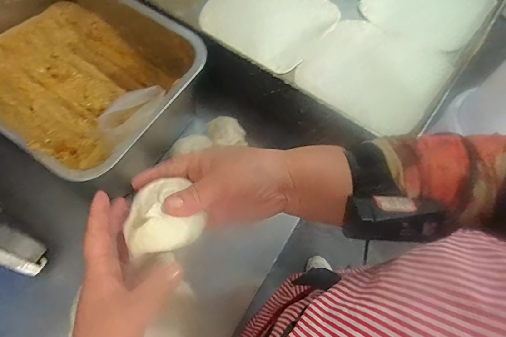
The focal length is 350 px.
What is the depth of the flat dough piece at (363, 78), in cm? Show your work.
Edge pixels: (311, 47), (423, 116)
True size ≈ 20.3 cm
Size in pixels = √((423 − 311)² + (116 − 47)²) = 132 px
Depth = focal length × true size / size in pixels = 350 × 20.3 / 132 = 53.8 cm
